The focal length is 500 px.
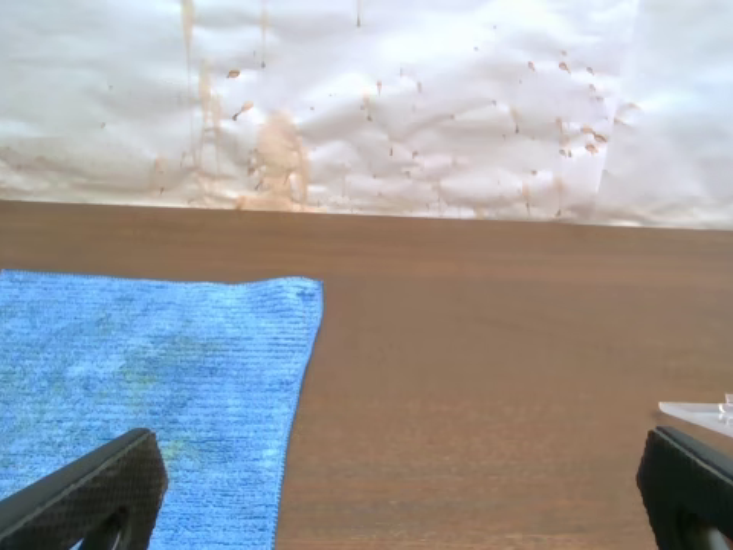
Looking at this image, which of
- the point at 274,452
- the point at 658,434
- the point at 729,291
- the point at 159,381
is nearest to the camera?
the point at 658,434

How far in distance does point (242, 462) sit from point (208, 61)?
17.48 inches

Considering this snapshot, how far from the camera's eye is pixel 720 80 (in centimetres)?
53.2

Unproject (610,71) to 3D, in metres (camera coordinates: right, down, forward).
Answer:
(0.269, -0.225, 0.531)

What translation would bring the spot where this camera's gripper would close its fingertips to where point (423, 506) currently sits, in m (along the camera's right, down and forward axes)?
(0.027, 0.092, 0.175)

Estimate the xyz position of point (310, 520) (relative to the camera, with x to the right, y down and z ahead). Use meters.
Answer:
(-0.030, 0.131, 0.265)

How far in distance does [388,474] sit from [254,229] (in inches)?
14.12

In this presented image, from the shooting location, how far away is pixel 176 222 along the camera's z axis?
585mm

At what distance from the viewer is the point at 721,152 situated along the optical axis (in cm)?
56.6

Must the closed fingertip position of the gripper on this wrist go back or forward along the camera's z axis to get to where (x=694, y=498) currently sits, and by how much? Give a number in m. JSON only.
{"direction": "back", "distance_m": 0.024}

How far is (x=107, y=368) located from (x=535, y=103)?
494 mm

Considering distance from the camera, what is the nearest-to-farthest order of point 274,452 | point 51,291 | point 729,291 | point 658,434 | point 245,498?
point 658,434, point 245,498, point 274,452, point 51,291, point 729,291

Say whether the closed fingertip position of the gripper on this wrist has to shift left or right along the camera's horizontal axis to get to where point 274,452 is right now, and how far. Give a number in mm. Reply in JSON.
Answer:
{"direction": "left", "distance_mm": 60}

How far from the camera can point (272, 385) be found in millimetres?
348

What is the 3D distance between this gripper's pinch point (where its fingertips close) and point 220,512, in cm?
20.9

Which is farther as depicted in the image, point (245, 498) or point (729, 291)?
point (729, 291)

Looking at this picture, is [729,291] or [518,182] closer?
[729,291]

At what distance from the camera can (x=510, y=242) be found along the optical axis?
559mm

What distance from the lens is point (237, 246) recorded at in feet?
1.752

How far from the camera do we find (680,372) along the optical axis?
14.57 inches

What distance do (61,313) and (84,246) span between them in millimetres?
136

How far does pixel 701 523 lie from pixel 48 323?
1.487 feet

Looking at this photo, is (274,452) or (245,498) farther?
(274,452)

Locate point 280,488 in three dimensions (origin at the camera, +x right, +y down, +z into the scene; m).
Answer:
(-0.048, 0.120, 0.280)

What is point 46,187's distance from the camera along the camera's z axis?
627 mm

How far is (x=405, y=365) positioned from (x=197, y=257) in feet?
0.848

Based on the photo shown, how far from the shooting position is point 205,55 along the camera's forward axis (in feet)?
1.806
